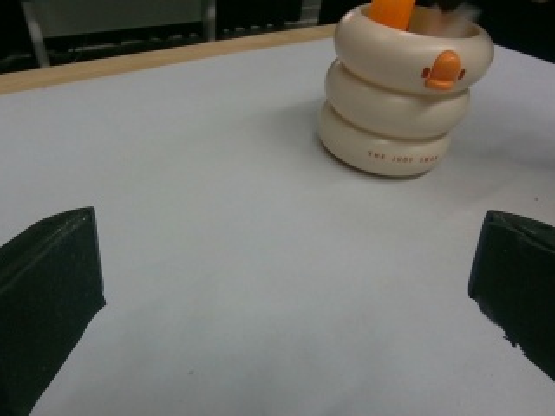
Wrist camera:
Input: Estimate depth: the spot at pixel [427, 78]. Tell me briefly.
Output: Somewhere near 23.0cm.
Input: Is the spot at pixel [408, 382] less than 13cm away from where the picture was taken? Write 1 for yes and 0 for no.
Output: 0
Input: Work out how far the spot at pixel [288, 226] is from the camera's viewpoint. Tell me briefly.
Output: Approximately 23.6cm.
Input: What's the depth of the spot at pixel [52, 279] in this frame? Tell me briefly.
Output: About 6.6cm from the camera.
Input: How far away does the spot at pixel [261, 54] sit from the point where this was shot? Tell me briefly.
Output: That's 45.3cm.
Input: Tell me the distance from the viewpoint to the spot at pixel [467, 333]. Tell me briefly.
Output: 19.5cm.
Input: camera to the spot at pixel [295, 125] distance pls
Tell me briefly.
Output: The spot at pixel [295, 125] sits about 33.2cm away.
